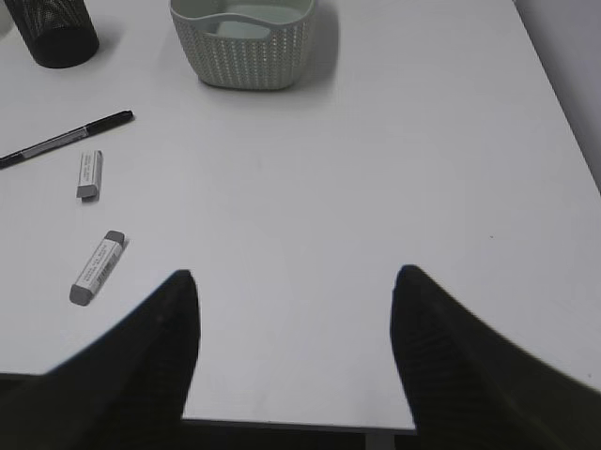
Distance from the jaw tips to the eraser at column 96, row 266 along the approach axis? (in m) Approximately 0.228 m
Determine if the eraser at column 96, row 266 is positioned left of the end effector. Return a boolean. True
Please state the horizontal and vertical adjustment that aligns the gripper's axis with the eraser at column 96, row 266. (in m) 0.160 m to the left, 0.127 m down
